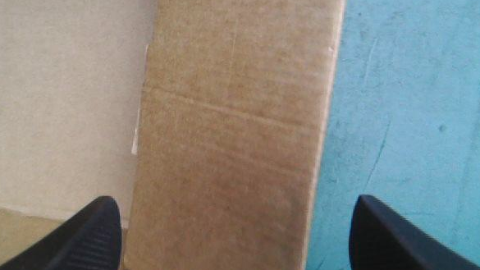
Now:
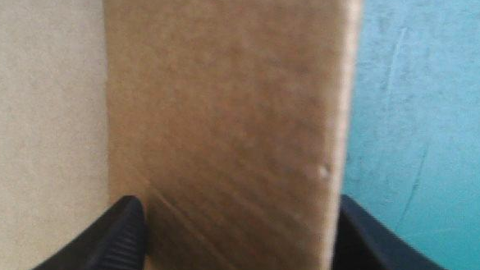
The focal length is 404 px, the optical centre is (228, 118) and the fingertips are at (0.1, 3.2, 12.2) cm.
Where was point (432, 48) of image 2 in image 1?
[394, 52]
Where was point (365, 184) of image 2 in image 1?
[349, 142]
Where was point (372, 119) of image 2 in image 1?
[354, 97]
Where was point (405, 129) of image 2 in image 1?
[376, 105]
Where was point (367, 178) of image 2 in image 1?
[350, 138]
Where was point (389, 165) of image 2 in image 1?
[365, 130]
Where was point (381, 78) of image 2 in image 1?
[361, 70]
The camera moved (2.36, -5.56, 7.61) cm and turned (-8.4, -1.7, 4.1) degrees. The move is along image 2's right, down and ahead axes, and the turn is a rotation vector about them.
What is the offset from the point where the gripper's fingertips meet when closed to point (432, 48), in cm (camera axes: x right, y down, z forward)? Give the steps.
Same point in image 1: (394, 52)
Lens distortion: small
With the camera's turn undone = (394, 52) rotated by (8.4, 1.7, -4.1) degrees = (407, -25)
Shift in y = -25 - 48 = -73 px
Pixels from centre = -25 - 118 = -143 px
Depth = (focal length × move down - pixels from centre × move ahead) / shift = (404 × (-5.56) - (-143) × 7.61) / (-73) = (-2246.24 - (-1088.23)) / (-73) = -1158.01 / (-73) = 15.9 cm
Right of the camera = (x - centre x) × depth / focal length = (432 - 228) × 15.9 / 404 = 8.0 cm
Down from the camera = (y - centre y) × depth / focal length = (48 - 118) × 15.9 / 404 = -2.8 cm
From the fingertips = (right, down, depth) - fingertips = (8.0, -2.8, 15.9) - (0.1, 3.2, 12.2) = (7.9, -6.0, 3.7) cm
Would the fingertips close on that exact spot? no
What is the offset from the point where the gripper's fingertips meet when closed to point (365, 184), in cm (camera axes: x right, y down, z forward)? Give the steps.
Same point in image 1: (349, 142)
Lens distortion: small
With the camera's turn undone = (349, 142) rotated by (8.4, 1.7, -4.1) degrees = (362, 73)
Shift in y = 73 - 184 = -111 px
Pixels from centre = 73 - 118 = -45 px
Depth = (focal length × move down - pixels from centre × move ahead) / shift = (404 × (-5.56) - (-45) × 7.61) / (-111) = (-2246.24 - (-342.45)) / (-111) = -1903.79 / (-111) = 17.2 cm
Right of the camera = (x - centre x) × depth / focal length = (365 - 228) × 17.2 / 404 = 5.8 cm
Down from the camera = (y - centre y) × depth / focal length = (184 - 118) × 17.2 / 404 = 2.8 cm
From the fingertips = (right, down, depth) - fingertips = (5.8, 2.8, 17.2) - (0.1, 3.2, 12.2) = (5.7, -0.4, 5.0) cm
Would the fingertips close on that exact spot? no
